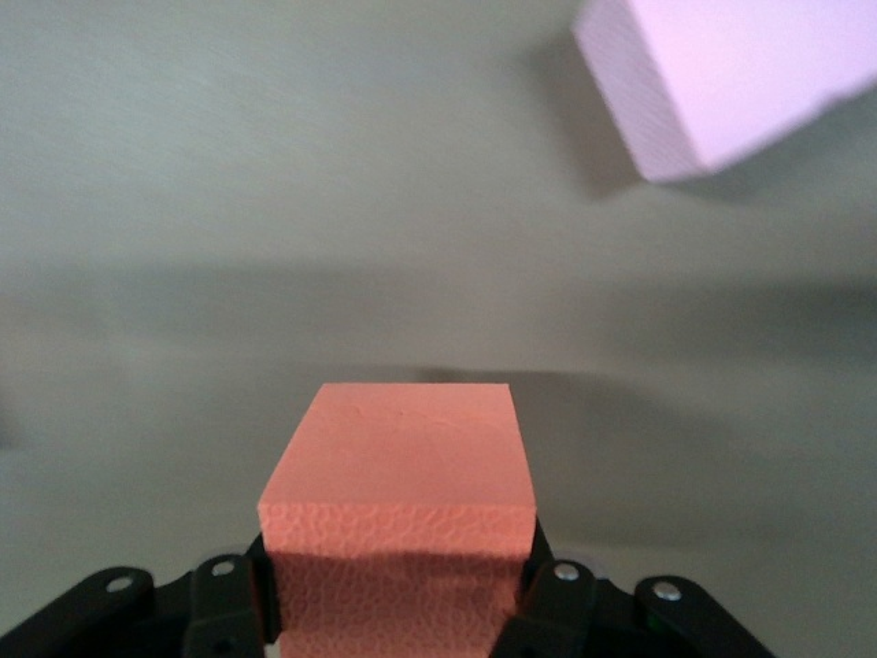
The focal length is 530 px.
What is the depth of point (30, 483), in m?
0.256
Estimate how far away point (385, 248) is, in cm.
21.2
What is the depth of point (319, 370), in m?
0.227
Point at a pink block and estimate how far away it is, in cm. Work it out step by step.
Pixel: (398, 507)
Edge pixels: (261, 520), (533, 520)
Span in the image = 533 − 261 = 272 px
Physical span ≈ 5.9 cm
Distance = focal length × physical span / span in the image = 530 × 5.9 / 272 = 11.5 cm
